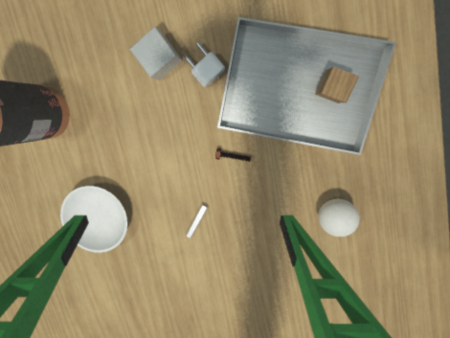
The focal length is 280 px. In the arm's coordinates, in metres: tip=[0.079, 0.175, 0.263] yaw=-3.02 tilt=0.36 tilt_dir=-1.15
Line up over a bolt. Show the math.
Bolt: at (231, 155)
Spot straight below the gripper: (224, 143)
Offset right in the picture ≈ 0.008 m
Offset up in the picture ≈ -0.014 m
Picture right, in the arm's axes = (cos(yaw), sin(yaw)) = (cos(-3.02), sin(-3.02)) = (-0.993, -0.121)
Picture up, in the arm's axes = (-sin(yaw), cos(yaw)) = (0.121, -0.993)
Move = offset right × picture right + offset up × picture up = 0.008 × (-0.993, -0.121) + (-0.014) × (0.121, -0.993) = (-0.010, 0.013) m
New position = tip + move = (0.079, 0.175) + (-0.010, 0.013) = (0.069, 0.188) m
Length of the move = √((-0.010)² + 0.013²) = 0.016 m
Lined up already (within 0.02 m)? 0.016 < 0.02, so yes
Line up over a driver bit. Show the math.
Driver bit: at (196, 220)
Spot straight below the gripper: (224, 143)
Offset right in the picture ≈ -0.034 m
Offset up in the picture ≈ -0.099 m
Picture right, in the arm's axes = (cos(yaw), sin(yaw)) = (cos(-3.02), sin(-3.02)) = (-0.993, -0.121)
Picture up, in the arm's axes = (-sin(yaw), cos(yaw)) = (0.121, -0.993)
Move = offset right × picture right + offset up × picture up = -0.034 × (-0.993, -0.121) + (-0.099) × (0.121, -0.993) = (0.022, 0.102) m
New position = tip + move = (0.079, 0.175) + (0.022, 0.102) = (0.101, 0.277) m
Length of the move = √(0.022² + 0.102²) = 0.104 m
Lined up already (within 0.02 m)? 0.104 ≥ 0.02, so no
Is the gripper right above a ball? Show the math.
Ball: at (339, 217)
Spot straight below the gripper: (224, 143)
Offset right in the picture ≈ 0.127 m
Offset up in the picture ≈ -0.075 m
Picture right, in the arm's axes = (cos(yaw), sin(yaw)) = (cos(-3.02), sin(-3.02)) = (-0.993, -0.121)
Picture up, in the arm's axes = (-sin(yaw), cos(yaw)) = (0.121, -0.993)
Move = offset right × picture right + offset up × picture up = 0.127 × (-0.993, -0.121) + (-0.075) × (0.121, -0.993) = (-0.135, 0.059) m
New position = tip + move = (0.079, 0.175) + (-0.135, 0.059) = (-0.056, 0.234) m
Length of the move = √((-0.135)² + 0.059²) = 0.147 m
Lined up (within 0.02 m)? 0.147 ≥ 0.02, so no
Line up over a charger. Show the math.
Charger: at (206, 67)
Spot straight below the gripper: (224, 143)
Offset right in the picture ≈ -0.020 m
Offset up in the picture ≈ 0.084 m
Picture right, in the arm's axes = (cos(yaw), sin(yaw)) = (cos(-3.02), sin(-3.02)) = (-0.993, -0.121)
Picture up, in the arm's axes = (-sin(yaw), cos(yaw)) = (0.121, -0.993)
Move = offset right × picture right + offset up × picture up = -0.020 × (-0.993, -0.121) + 0.084 × (0.121, -0.993) = (0.030, -0.081) m
New position = tip + move = (0.079, 0.175) + (0.030, -0.081) = (0.109, 0.094) m
Length of the move = √(0.030² + (-0.081)²) = 0.086 m
Lined up already (within 0.02 m)? 0.086 ≥ 0.02, so no
